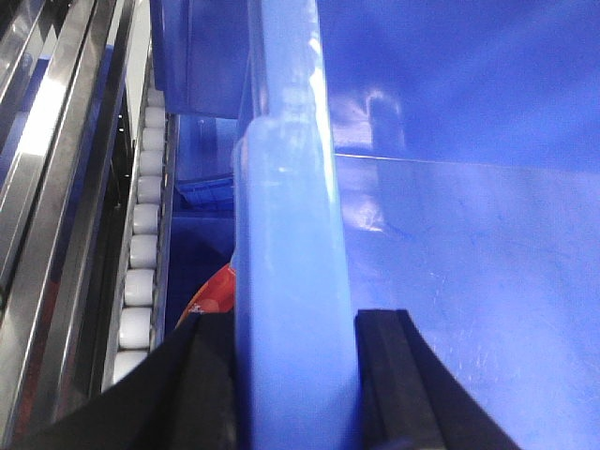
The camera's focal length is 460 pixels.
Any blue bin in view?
yes
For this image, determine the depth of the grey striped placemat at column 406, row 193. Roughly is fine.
not in frame
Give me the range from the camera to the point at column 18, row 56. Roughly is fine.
about 49 cm
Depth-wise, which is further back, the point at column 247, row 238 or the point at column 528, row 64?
the point at column 528, row 64
